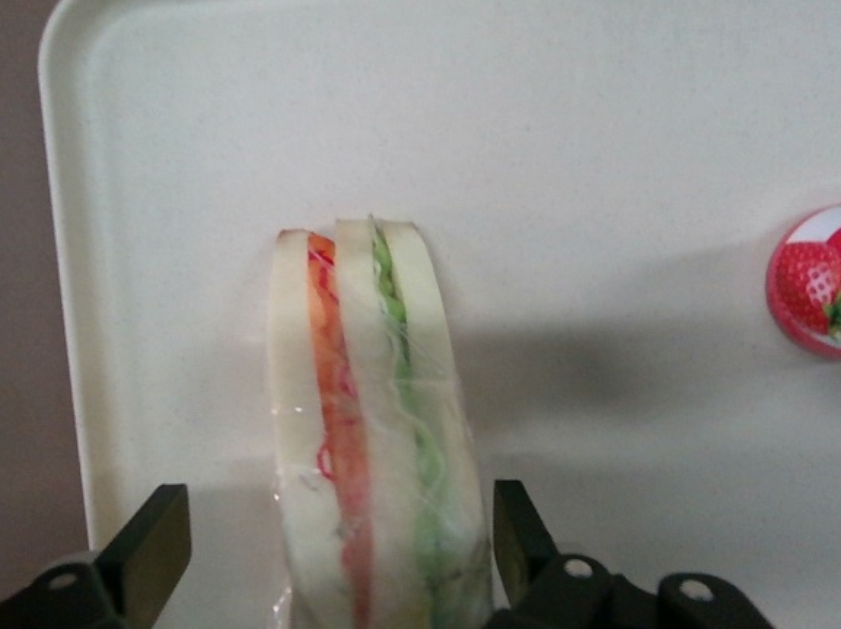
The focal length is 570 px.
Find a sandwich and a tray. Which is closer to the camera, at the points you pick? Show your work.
Sandwich: pixel (370, 427), depth ≈ 13.6 cm
Tray: pixel (608, 104), depth ≈ 18.1 cm
Depths: 13.6 < 18.1
Closer: sandwich
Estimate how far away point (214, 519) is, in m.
0.20
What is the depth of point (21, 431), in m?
0.20
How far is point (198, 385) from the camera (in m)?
0.20
